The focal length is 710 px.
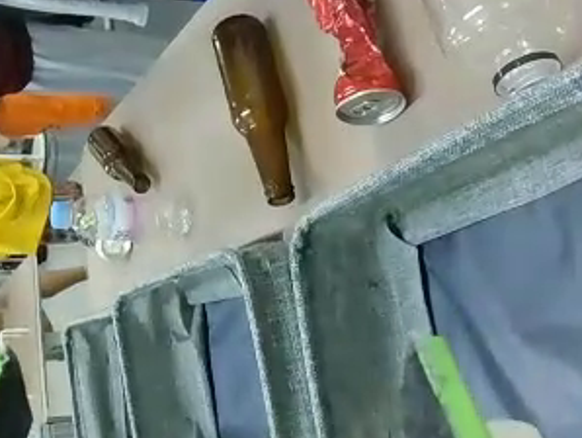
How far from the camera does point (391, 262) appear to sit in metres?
0.511

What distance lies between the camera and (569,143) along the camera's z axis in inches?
14.98

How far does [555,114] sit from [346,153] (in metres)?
0.263

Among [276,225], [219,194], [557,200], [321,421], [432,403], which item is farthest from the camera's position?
[219,194]

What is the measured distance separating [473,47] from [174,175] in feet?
1.713

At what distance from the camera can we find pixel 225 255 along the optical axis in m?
0.563

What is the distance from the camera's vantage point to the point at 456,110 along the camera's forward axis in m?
0.477

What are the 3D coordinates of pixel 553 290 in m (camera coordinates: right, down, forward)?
(0.156, 0.043, 0.401)

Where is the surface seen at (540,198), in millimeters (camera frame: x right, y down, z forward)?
(149, -11, 408)

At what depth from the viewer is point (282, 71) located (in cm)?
66.8

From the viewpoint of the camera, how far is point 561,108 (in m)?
0.324

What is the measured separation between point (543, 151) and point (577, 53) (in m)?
0.061

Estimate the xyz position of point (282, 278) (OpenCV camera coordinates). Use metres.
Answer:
(-0.006, 0.047, 0.558)

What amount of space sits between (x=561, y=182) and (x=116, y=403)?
2.743ft

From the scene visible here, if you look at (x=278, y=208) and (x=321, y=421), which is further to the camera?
(x=278, y=208)

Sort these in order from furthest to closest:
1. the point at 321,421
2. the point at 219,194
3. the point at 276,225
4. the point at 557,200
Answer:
the point at 219,194, the point at 276,225, the point at 321,421, the point at 557,200

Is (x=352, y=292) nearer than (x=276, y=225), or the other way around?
(x=352, y=292)

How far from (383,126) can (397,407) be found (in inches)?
8.30

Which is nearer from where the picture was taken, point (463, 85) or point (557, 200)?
point (557, 200)

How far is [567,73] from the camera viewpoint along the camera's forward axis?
29.6 cm

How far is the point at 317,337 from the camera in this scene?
480 millimetres

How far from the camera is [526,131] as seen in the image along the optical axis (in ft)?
1.177

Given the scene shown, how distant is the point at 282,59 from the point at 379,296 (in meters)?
0.268
